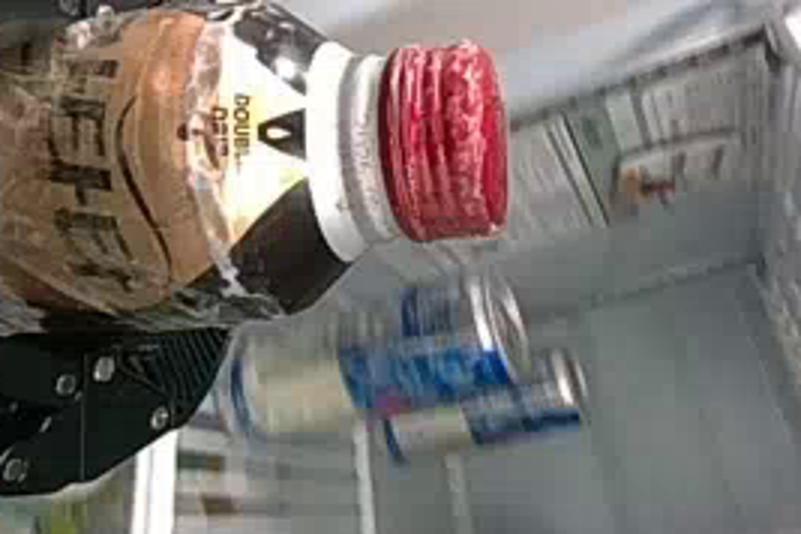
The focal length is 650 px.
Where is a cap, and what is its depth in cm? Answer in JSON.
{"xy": [445, 139], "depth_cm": 11.0}
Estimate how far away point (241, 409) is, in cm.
28.5
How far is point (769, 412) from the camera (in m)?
0.487
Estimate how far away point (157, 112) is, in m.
0.109
